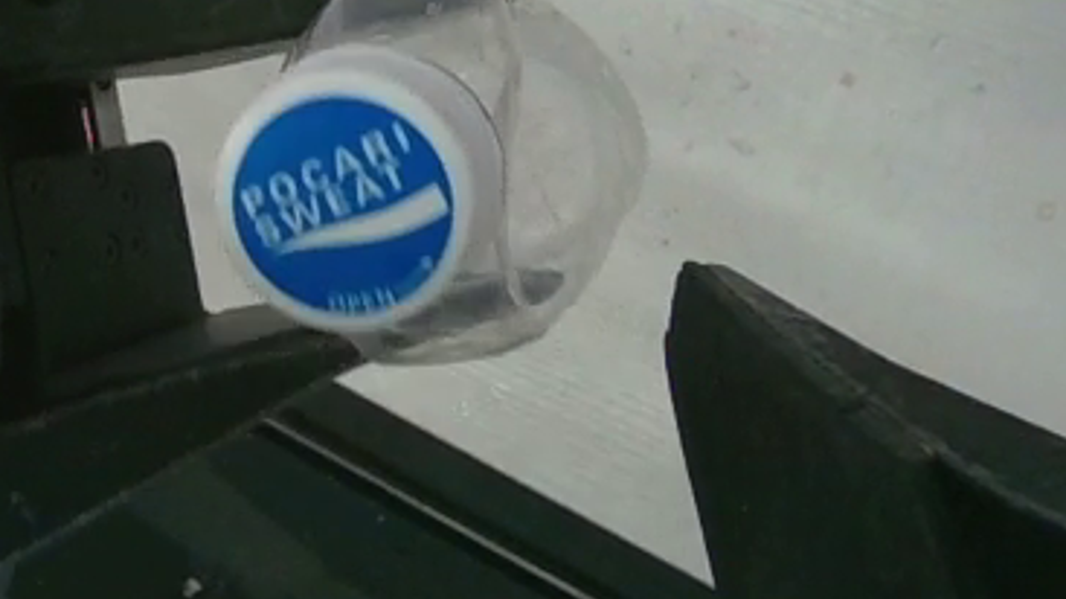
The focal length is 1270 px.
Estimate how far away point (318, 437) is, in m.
0.539
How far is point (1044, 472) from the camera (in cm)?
8.3
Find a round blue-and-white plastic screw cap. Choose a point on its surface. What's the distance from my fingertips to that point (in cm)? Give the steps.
Where the fingertips would meet: pixel (328, 272), depth ≈ 14.9 cm
Round blue-and-white plastic screw cap: pixel (358, 164), depth ≈ 13.4 cm
Forward = object depth − fingertip depth = 13.4 − 14.9 = -1.5 cm
Right of the fingertips ≈ 0.4 cm
Down from the fingertips ≈ -1.3 cm
Distance = √(forward² + right² + down²) = √((-1.5)² + 0.4² + (-1.3)²) = 2.0 cm
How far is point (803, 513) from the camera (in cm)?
10.4
